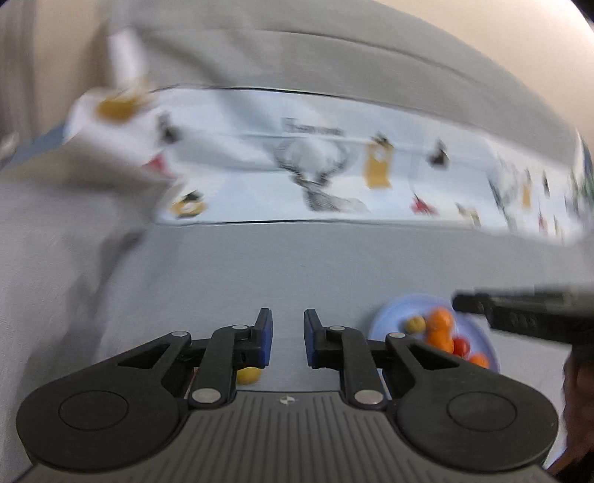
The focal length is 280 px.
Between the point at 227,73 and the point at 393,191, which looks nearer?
the point at 227,73

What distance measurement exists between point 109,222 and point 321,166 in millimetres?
434

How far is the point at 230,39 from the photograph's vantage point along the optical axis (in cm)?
40.4

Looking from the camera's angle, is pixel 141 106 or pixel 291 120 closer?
pixel 141 106

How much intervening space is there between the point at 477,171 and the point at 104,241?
829mm

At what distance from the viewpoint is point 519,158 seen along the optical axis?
64.8 centimetres

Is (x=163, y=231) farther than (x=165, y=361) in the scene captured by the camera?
Yes

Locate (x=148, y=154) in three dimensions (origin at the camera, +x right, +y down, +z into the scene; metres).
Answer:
(-0.218, -0.130, 0.350)

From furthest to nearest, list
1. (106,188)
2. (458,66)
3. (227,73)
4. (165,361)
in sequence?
(458,66), (227,73), (106,188), (165,361)

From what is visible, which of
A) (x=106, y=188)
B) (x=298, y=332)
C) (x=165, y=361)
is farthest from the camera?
(x=298, y=332)

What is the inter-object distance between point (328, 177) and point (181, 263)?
1.186 ft

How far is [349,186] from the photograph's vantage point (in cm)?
58.3

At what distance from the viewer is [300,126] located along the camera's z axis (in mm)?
513

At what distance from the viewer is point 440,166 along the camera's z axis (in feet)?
2.026

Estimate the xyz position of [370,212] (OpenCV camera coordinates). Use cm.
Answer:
(14.6, -5.8, 53.3)

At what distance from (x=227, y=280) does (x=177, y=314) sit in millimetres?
81

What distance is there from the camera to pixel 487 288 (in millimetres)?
418

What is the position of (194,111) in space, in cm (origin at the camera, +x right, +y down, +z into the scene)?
(-18.3, -23.6, 43.7)

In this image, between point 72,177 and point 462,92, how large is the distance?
2.566 ft

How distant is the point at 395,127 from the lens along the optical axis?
557 millimetres

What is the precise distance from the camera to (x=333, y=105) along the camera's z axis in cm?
51.2

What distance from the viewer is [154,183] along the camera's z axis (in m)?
0.281

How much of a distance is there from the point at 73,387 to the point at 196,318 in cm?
26.0
